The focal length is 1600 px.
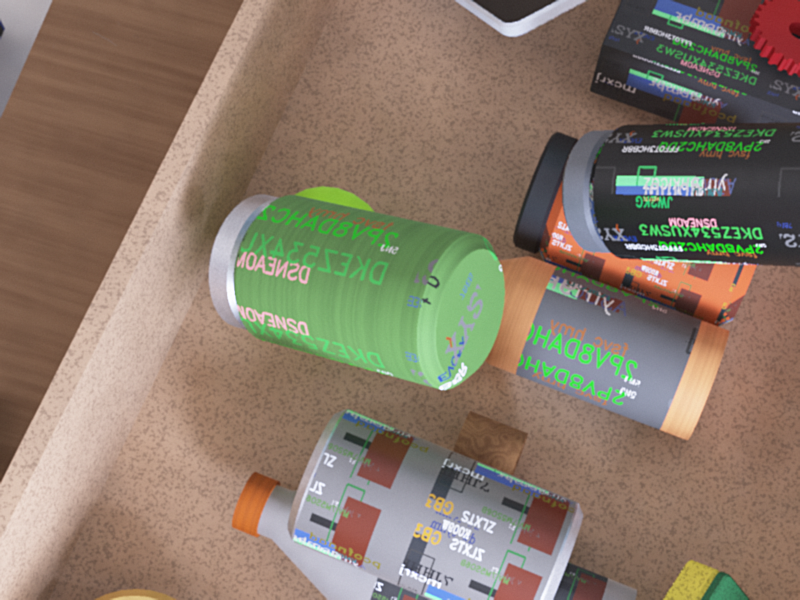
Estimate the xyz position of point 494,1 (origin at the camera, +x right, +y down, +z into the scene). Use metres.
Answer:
(0.050, -0.159, 0.855)

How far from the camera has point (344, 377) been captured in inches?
33.79

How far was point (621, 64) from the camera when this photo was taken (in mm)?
869

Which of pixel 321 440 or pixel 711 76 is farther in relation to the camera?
pixel 711 76

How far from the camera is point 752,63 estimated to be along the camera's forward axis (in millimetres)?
862

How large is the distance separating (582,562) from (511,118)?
0.837ft

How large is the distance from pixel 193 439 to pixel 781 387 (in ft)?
1.03

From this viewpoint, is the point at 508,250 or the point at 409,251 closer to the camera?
the point at 409,251

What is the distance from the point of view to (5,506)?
71.6cm

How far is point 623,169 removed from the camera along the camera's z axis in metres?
0.75

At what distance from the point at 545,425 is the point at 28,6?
1.05 m

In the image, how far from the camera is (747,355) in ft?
2.82

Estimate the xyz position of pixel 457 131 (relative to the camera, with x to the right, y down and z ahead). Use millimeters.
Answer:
(33, -95, 908)

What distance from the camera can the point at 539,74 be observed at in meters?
0.92

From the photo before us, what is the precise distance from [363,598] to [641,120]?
0.32 m

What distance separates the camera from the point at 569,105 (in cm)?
91.3
